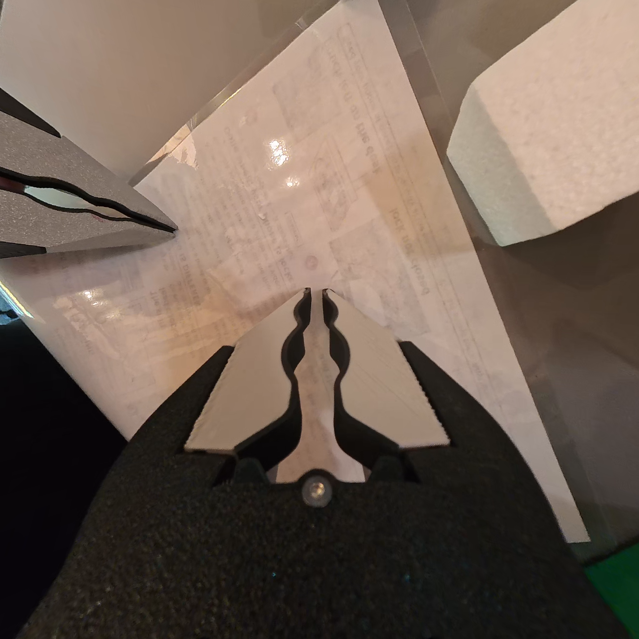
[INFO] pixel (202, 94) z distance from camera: 159 mm
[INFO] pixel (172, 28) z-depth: 158 mm
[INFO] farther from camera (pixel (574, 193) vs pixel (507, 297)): pixel (507, 297)
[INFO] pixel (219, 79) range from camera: 153 mm
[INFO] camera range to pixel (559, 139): 72 mm
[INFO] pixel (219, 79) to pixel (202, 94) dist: 14 mm
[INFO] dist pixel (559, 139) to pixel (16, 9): 359 mm
